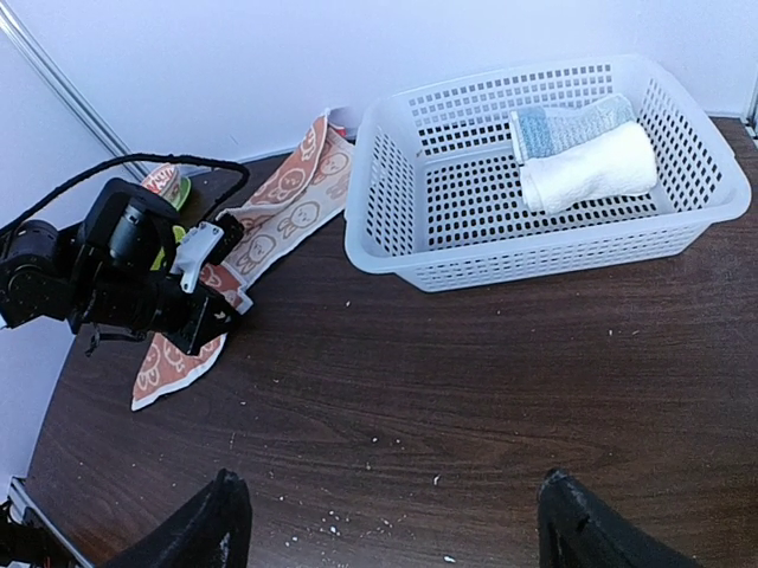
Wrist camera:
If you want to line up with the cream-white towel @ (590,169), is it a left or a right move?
Right

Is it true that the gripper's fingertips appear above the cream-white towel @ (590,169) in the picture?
No

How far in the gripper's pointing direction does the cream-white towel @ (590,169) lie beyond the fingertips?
~28.5 centimetres

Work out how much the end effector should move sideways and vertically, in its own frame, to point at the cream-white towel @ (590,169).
Right: 19.0 centimetres / up: 5.0 centimetres

